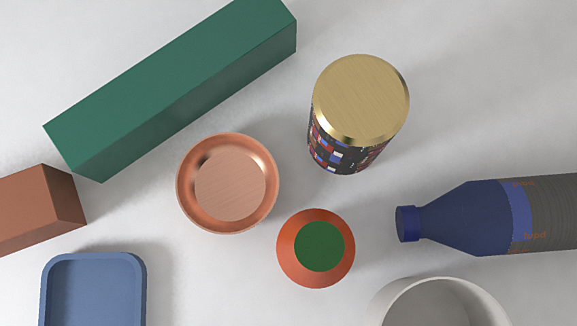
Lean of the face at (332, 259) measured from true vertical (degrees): 90 deg
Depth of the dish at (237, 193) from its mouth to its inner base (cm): 2.1 cm
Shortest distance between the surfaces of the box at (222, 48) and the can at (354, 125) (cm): 6.1 cm
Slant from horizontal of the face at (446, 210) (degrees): 32 deg
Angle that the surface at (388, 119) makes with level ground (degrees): 0 deg
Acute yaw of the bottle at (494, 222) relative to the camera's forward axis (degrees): 87 deg
